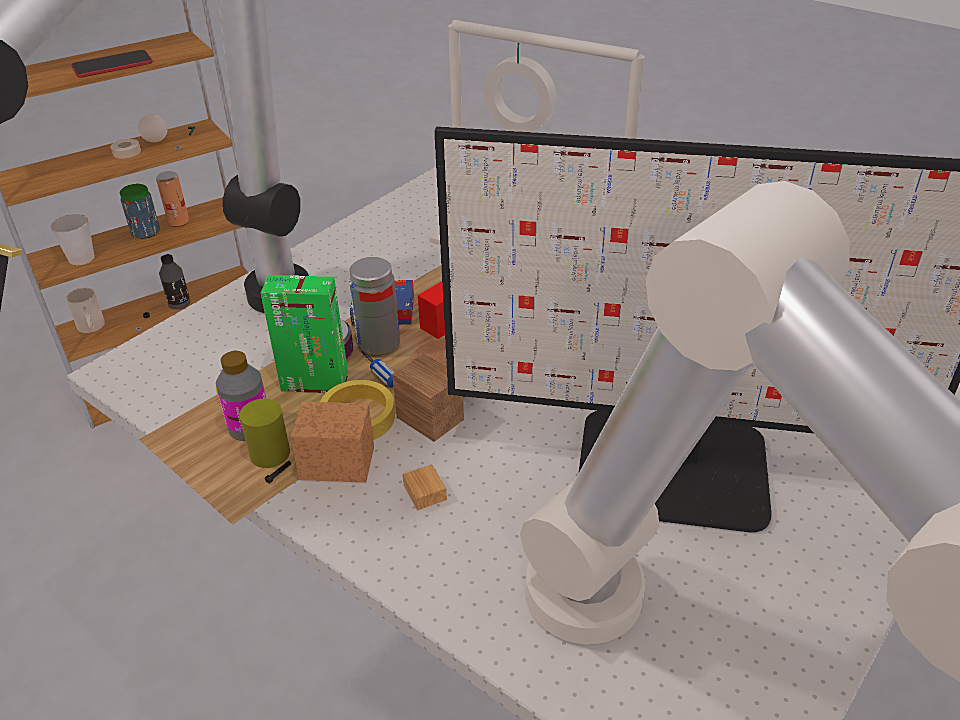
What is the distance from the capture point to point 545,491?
41.48 inches

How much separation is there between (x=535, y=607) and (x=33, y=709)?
133.0 centimetres

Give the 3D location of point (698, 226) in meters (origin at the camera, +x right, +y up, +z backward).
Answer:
(0.139, 0.085, -0.573)

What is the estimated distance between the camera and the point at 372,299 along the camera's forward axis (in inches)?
46.71

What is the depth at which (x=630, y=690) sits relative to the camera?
85.6 centimetres

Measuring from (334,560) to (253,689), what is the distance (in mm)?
952

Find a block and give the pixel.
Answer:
(424, 487)

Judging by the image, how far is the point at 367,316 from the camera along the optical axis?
1205 millimetres

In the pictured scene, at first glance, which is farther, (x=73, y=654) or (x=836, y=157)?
(x=73, y=654)

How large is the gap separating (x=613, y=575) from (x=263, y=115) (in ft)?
2.44

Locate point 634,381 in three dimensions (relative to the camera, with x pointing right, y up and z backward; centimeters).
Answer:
(11.8, -1.6, -68.9)

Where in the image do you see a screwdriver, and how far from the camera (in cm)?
(381, 370), 120.1 cm

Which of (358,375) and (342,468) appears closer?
(342,468)

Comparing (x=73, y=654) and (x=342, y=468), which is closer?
(x=342, y=468)

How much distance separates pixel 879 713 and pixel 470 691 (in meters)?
0.78

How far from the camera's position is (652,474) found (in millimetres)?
726

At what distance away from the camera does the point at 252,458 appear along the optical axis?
108.8 cm

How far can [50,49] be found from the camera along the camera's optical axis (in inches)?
178.57

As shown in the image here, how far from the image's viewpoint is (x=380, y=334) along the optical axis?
1.23 m
